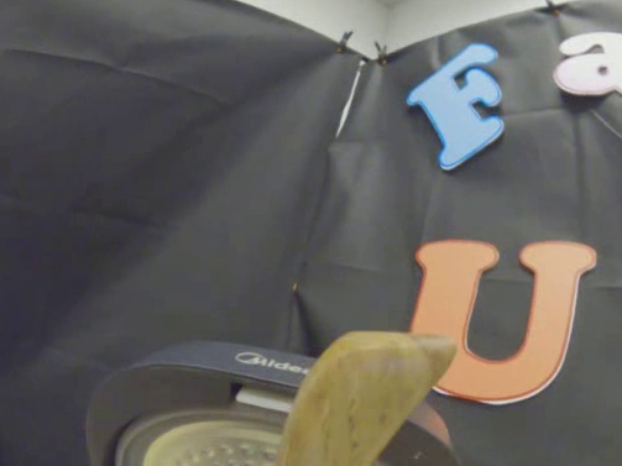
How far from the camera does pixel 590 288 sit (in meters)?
0.525

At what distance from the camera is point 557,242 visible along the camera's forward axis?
600 mm

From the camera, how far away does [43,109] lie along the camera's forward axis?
920 mm

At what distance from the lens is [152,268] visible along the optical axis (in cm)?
87.1

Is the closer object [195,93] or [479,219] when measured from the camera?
[479,219]

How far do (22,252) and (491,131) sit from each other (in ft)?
3.822

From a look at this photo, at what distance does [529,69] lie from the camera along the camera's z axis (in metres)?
0.777

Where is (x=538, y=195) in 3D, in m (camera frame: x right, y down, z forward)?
(0.410, -0.098, 0.662)

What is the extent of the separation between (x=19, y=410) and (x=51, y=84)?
100.2 centimetres

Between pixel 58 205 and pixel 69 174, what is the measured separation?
9.5cm

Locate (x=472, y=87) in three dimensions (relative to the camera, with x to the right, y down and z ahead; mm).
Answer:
(383, -421, 882)

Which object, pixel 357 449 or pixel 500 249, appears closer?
pixel 357 449

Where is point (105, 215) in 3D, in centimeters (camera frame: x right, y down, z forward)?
(-49.5, -7.1, 90.9)

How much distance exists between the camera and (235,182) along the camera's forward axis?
3.174 ft

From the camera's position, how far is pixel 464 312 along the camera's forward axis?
0.671 metres

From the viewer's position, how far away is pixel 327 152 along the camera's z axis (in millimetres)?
1110

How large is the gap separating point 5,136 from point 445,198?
1.127 metres

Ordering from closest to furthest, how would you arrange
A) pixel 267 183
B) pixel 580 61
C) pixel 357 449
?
pixel 357 449 < pixel 580 61 < pixel 267 183

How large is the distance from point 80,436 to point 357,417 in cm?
100.8

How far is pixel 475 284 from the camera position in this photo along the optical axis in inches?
26.75

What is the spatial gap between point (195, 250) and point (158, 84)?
0.546m

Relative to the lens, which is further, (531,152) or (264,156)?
(264,156)

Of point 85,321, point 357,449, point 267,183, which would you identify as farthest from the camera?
point 267,183
